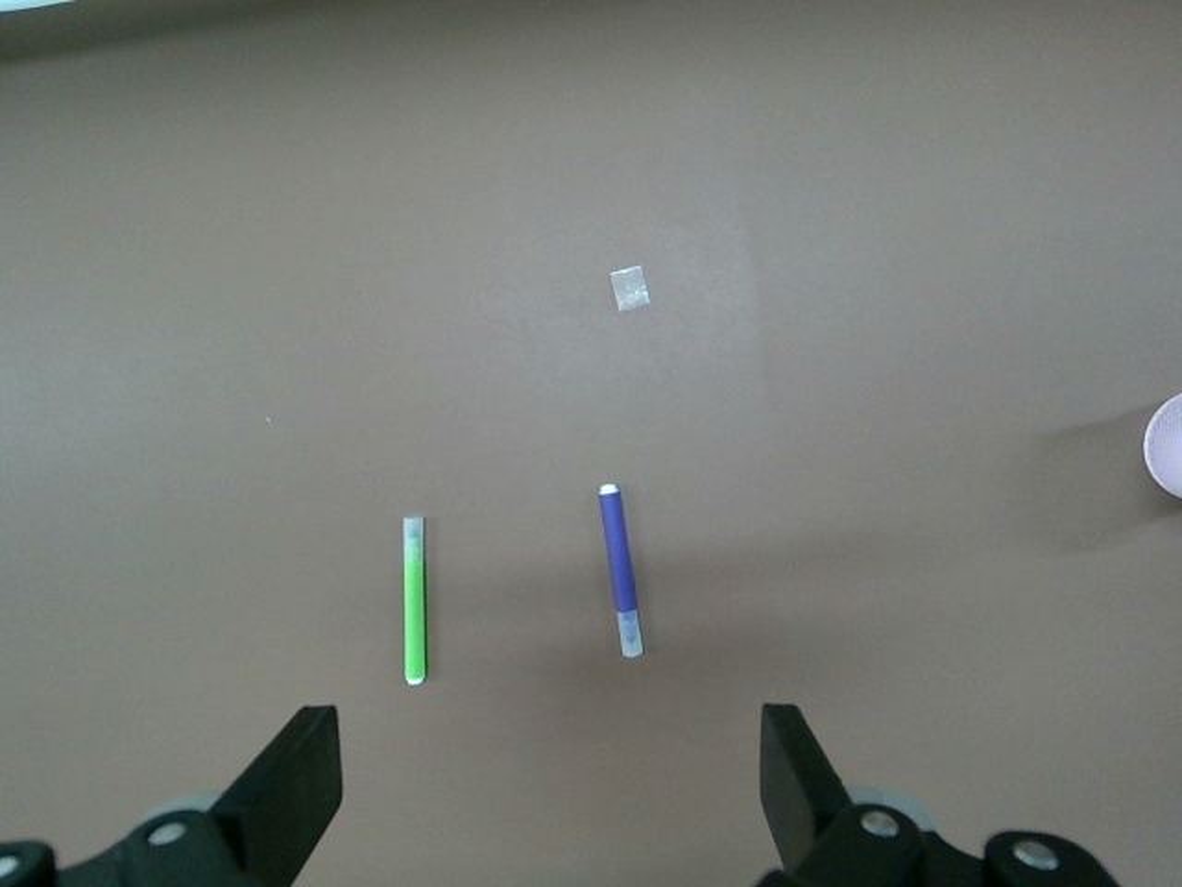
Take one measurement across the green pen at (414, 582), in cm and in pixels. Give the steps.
True size ≈ 13.0 cm
Opposite edges: (413, 518), (416, 684)
Apparent size = √((416 - 413)² + (684 - 518)²) = 166 px
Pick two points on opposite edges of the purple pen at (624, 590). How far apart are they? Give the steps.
True size ≈ 13.3 cm
Opposite edges: (608, 484), (634, 656)
Apparent size = √((634 - 608)² + (656 - 484)²) = 174 px
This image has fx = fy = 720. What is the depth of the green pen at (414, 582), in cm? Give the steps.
Distance from the camera = focal length × true size / apparent size = 720 × 13.0 / 166 = 56.4 cm
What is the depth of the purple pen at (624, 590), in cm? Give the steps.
Distance from the camera = focal length × true size / apparent size = 720 × 13.3 / 174 = 55.0 cm
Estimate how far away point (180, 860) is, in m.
0.10
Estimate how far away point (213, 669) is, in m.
0.58
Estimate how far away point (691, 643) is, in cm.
54.6
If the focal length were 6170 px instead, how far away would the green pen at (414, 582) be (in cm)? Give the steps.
Distance from the camera = focal length × true size / apparent size = 6170 × 13.0 / 166 = 483.2 cm
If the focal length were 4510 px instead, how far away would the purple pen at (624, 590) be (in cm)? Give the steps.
Distance from the camera = focal length × true size / apparent size = 4510 × 13.3 / 174 = 344.7 cm
